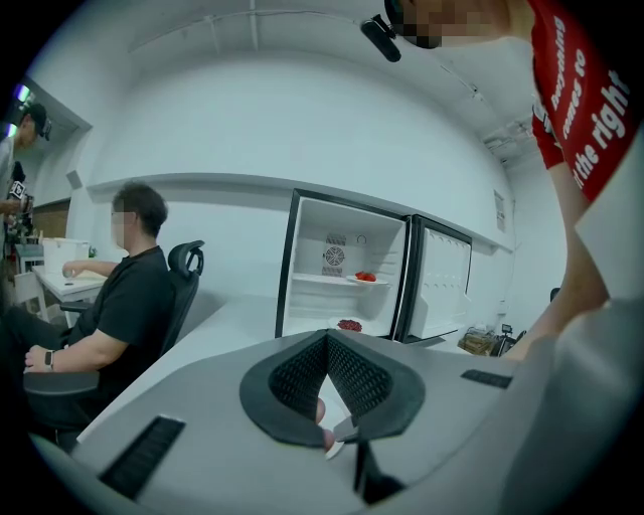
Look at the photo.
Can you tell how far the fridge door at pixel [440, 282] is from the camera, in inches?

Close to 20.0 inches.

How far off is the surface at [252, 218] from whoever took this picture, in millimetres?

928 millimetres from the camera.

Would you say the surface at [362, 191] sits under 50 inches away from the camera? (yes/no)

Yes

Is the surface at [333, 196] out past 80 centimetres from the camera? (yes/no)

No

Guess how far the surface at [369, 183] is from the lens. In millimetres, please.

Around 917 millimetres.

